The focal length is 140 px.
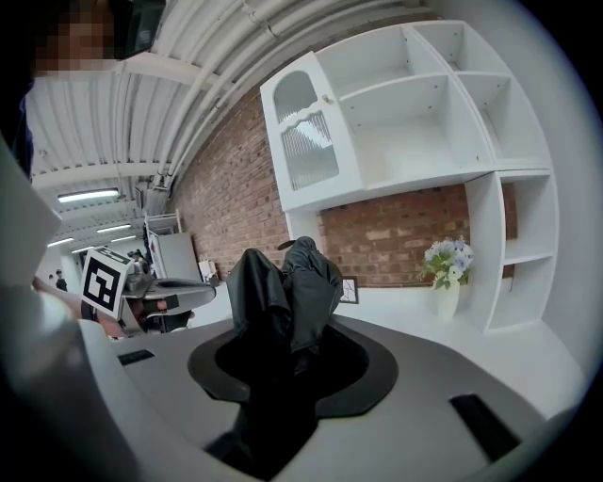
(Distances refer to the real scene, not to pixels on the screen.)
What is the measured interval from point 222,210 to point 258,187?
56.8 centimetres

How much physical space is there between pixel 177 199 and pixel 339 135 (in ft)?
10.111

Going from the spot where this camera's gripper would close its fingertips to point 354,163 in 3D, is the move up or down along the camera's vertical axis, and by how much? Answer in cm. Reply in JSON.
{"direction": "up", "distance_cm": 27.7}

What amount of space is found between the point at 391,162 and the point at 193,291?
0.758m

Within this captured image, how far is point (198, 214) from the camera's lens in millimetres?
1700

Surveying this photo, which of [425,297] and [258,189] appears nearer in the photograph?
[425,297]

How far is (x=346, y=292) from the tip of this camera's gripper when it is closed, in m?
0.678

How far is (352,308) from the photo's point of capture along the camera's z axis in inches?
25.58

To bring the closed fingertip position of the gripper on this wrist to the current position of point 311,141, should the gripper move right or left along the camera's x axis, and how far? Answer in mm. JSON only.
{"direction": "right", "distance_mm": 52}

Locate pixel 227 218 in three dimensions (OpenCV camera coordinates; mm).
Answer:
(-691, -218, 1314)

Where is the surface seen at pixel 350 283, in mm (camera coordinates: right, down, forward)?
(260, 215, 681)

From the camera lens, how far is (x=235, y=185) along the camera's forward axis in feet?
3.835

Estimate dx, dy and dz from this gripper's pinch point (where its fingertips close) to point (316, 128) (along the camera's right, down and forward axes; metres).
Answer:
(0.067, -0.433, 0.302)

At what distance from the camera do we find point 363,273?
2.386 ft

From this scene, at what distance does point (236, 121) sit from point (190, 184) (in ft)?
4.146

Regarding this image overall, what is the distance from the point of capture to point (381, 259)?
665mm

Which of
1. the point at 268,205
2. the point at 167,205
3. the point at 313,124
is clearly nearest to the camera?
the point at 313,124

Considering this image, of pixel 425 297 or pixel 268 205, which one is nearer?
pixel 425 297

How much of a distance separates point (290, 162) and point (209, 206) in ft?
4.625

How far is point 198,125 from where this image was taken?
1.089 m

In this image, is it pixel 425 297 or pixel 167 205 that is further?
pixel 167 205

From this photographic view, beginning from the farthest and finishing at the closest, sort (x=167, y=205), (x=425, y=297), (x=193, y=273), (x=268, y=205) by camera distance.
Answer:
(x=167, y=205), (x=193, y=273), (x=268, y=205), (x=425, y=297)

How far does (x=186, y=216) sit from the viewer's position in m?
2.021

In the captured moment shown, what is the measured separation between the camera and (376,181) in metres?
0.559

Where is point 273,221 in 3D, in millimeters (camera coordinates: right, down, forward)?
(-174, -138, 1002)

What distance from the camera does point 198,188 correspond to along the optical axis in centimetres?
160.3

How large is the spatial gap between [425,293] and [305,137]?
811 mm
